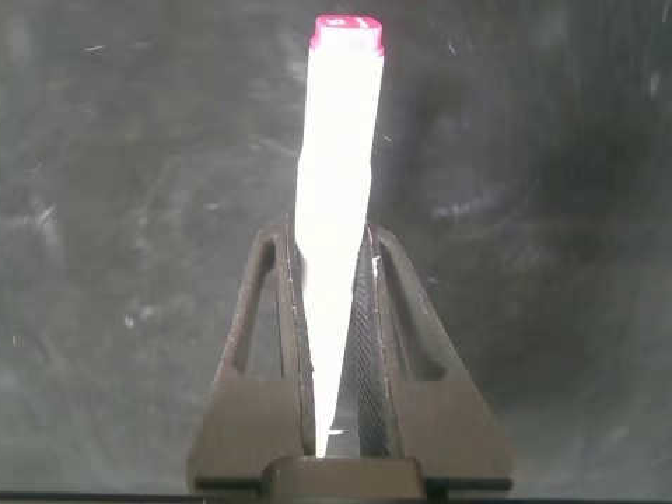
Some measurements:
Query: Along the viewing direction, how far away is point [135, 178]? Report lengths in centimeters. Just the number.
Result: 17.0
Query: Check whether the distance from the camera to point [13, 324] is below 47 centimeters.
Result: yes
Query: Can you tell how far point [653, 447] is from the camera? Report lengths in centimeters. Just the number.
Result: 24.4
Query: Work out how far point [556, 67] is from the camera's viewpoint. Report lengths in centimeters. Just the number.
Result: 15.5
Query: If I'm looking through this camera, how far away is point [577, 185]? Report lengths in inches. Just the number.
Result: 6.9
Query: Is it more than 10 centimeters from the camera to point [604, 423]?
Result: yes
